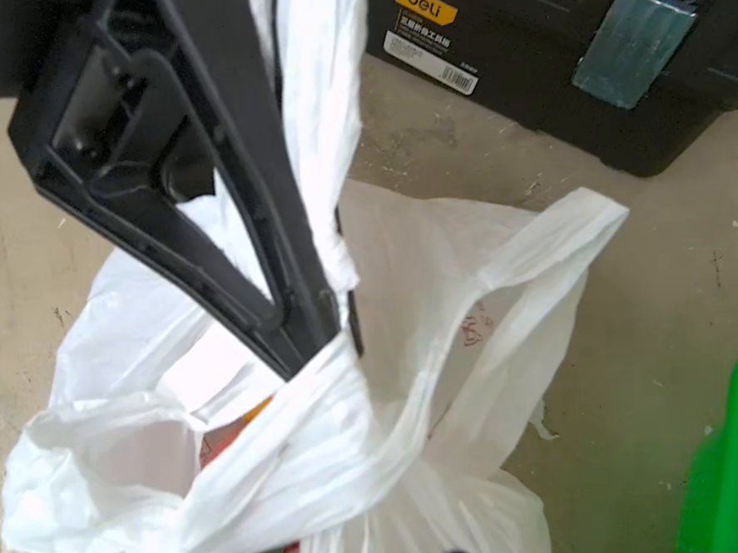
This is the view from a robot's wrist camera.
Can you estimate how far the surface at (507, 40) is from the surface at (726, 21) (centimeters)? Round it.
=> 13 cm.
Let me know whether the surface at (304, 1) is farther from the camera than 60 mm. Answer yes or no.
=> Yes.
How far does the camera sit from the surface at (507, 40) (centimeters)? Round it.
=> 44 cm.
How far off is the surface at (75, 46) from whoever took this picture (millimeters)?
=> 99 mm.
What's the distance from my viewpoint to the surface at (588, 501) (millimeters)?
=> 367 mm.
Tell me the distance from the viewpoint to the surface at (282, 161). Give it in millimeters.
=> 101 mm.
